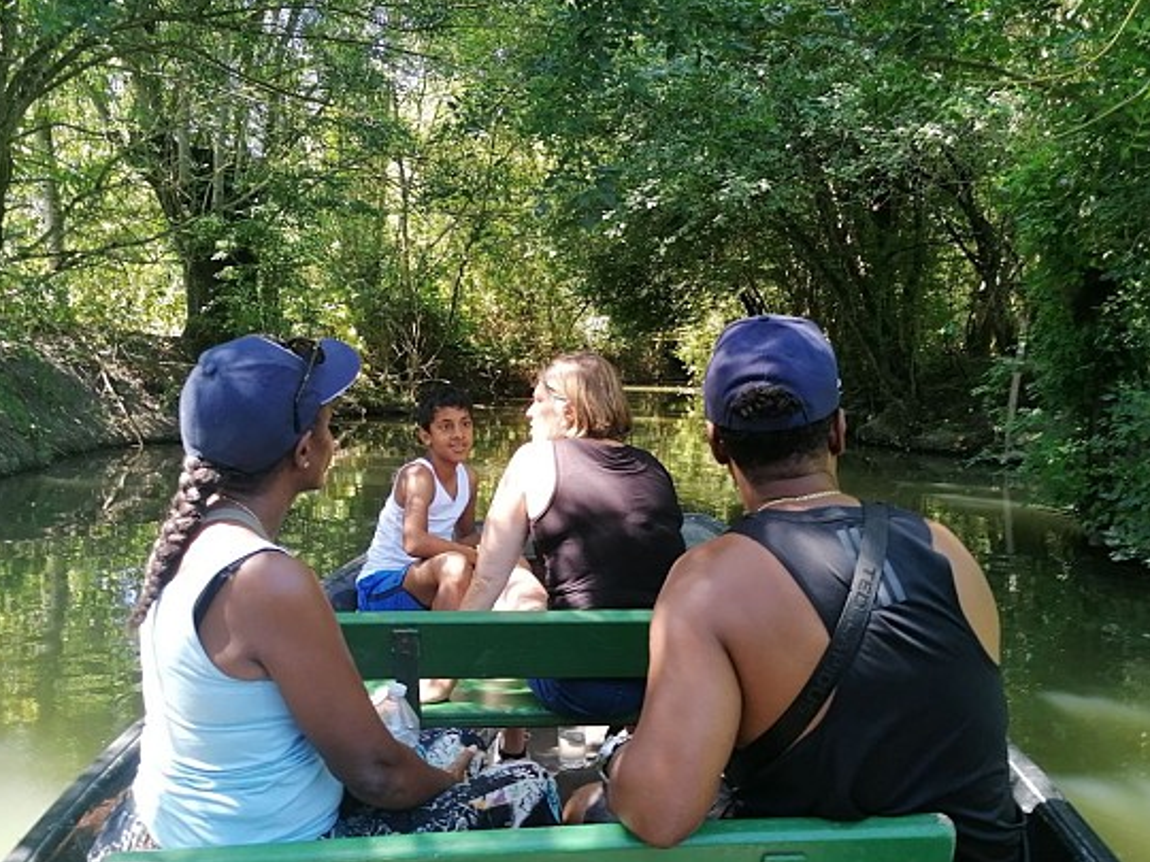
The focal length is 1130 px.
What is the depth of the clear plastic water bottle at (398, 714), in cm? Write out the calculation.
Endpoints: (384, 681), (412, 748)
True size ≈ 15.5 cm
Size in the image = √((412 - 384)² + (748 - 681)²) = 73 px
Distance from the camera = focal length × true size / size in the image = 1130 × 15.5 / 73 = 239.9 cm
